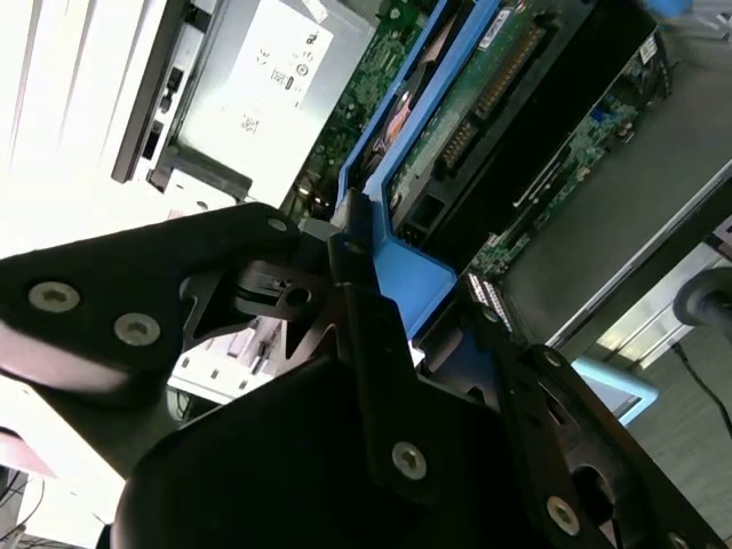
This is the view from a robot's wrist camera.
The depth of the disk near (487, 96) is 11.6cm.
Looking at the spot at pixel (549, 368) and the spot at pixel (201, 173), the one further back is the spot at pixel (201, 173).
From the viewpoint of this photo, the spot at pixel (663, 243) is 31.0cm away.
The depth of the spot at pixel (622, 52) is 10.6cm.
